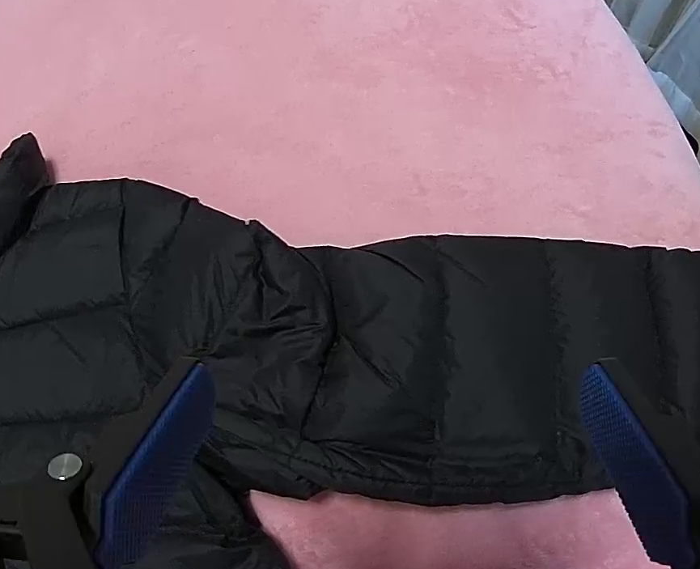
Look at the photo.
Give the 3D distance separating point 278,259 and point 148,201. Answer in mm. Just the number. Answer: 138
Compute the depth of point 278,259 in camera coordinates. Answer in mm. Just the number. Answer: 360
I need the depth offset of point 533,146 relative to point 391,256, please. Answer in mm. Just the number. Answer: 85
In this picture, how far from the camera is point 494,297? Answer in mm. Just the number. Answer: 367
In terms of depth, which comes first from the camera: point 109,492 or point 148,201? Answer: point 109,492
Calculate the distance from point 170,338 to point 391,256. Answer in mm. Just the number. Answer: 180
distance camera point 170,338
Answer in mm. Just the number. Answer: 365
